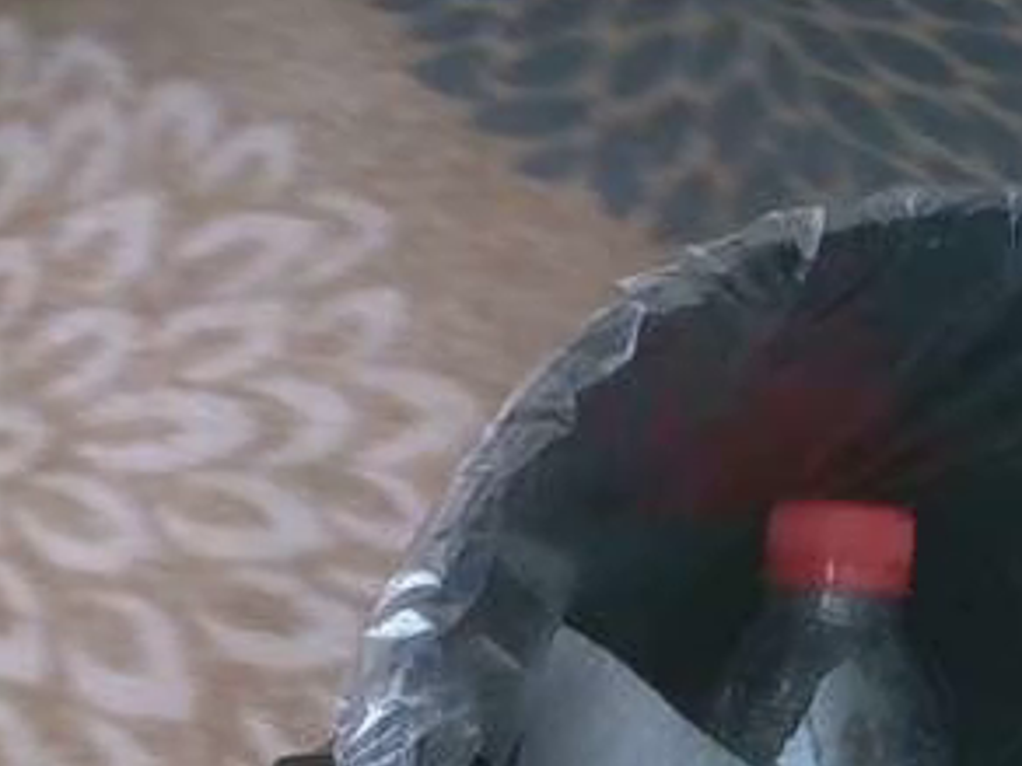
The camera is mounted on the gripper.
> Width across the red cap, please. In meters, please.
0.015 m
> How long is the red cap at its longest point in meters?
0.025 m
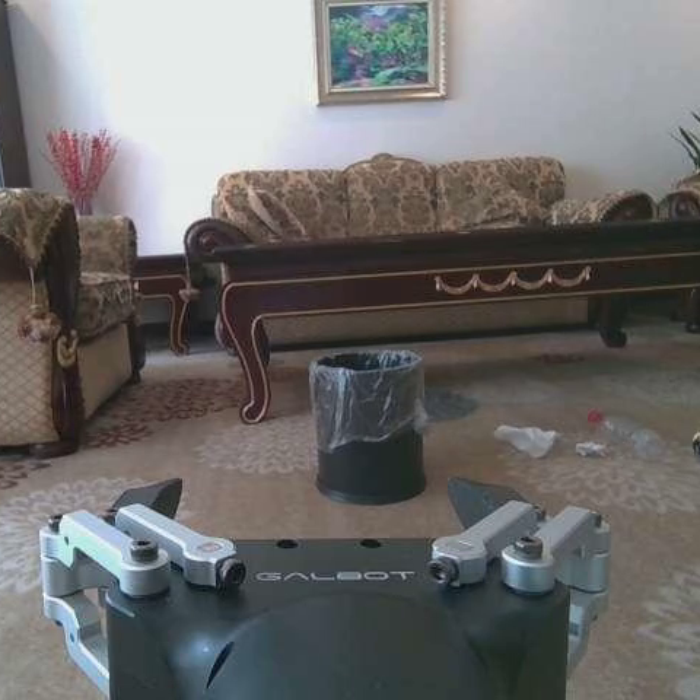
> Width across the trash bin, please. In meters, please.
0.207 m
